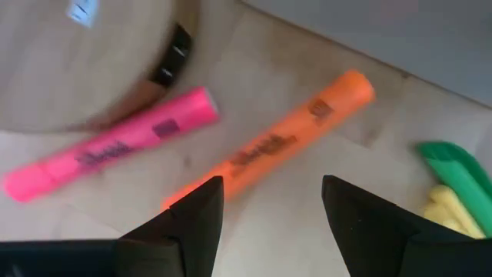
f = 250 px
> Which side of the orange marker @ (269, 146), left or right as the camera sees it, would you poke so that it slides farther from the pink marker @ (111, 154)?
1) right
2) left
2) left
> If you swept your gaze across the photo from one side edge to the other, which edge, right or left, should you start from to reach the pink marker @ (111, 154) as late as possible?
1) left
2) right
2) right
